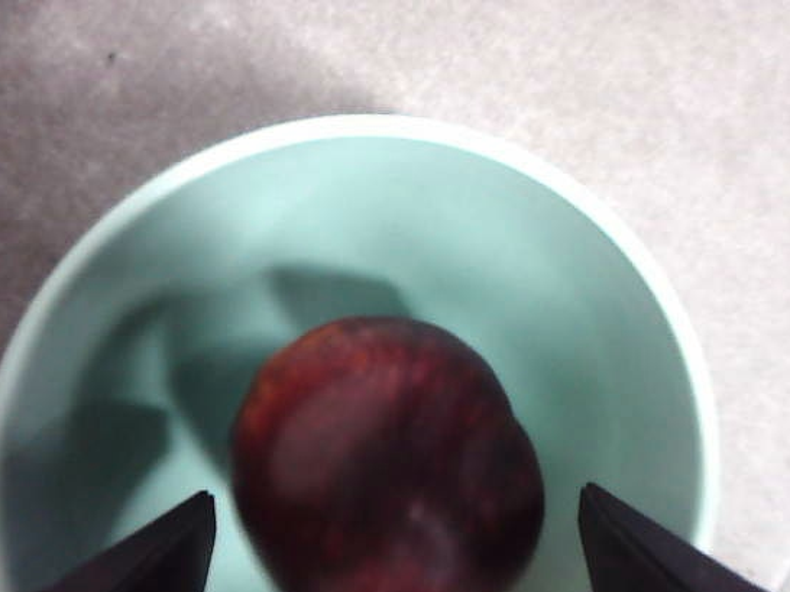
How far is the plum @ <385, 492> from me, looking through this camera (metres)?
0.104
How far do the fingertips need to slide left or right to match up with the plum @ <385, 492> (metres)? Use signs: + is left.
0.003
So if I just push forward from here, do I pass within 0.033 m of the bowl @ <362, 130>?
No
Need the vertical delta between the gripper's pointing axis and the plum @ <385, 492> in gripper coordinates. Report lengths in metres. Positive means down.
-0.013
Given the gripper's current pointing direction, how far ahead of the fingertips is the bowl @ <362, 130> (metres)?
0.006
